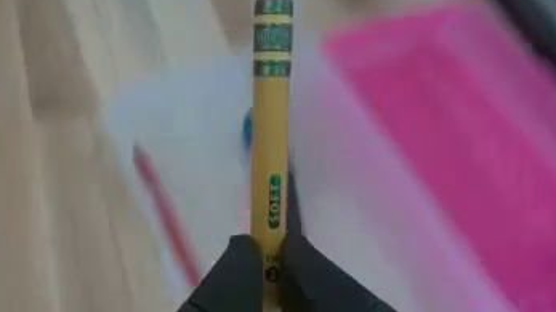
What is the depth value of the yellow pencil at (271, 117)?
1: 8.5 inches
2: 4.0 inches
2
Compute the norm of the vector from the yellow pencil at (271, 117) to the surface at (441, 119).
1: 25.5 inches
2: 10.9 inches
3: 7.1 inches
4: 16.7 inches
2
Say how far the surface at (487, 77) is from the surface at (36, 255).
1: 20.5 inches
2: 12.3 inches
2
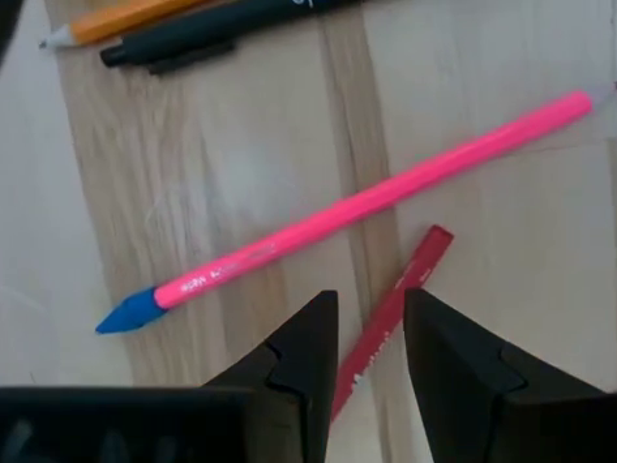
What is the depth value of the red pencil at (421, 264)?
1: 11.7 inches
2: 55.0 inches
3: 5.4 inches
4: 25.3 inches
3
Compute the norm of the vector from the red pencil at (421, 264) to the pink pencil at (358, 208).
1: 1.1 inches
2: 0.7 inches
1
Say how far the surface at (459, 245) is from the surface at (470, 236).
0.2 inches
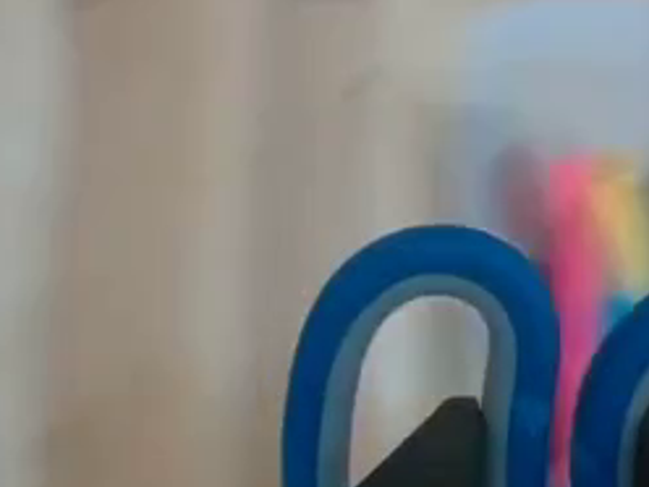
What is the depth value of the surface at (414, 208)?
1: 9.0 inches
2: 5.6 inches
1
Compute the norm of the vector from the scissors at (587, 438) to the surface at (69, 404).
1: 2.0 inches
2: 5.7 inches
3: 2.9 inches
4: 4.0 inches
2
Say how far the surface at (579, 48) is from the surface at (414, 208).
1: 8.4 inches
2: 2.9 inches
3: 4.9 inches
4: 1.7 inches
2
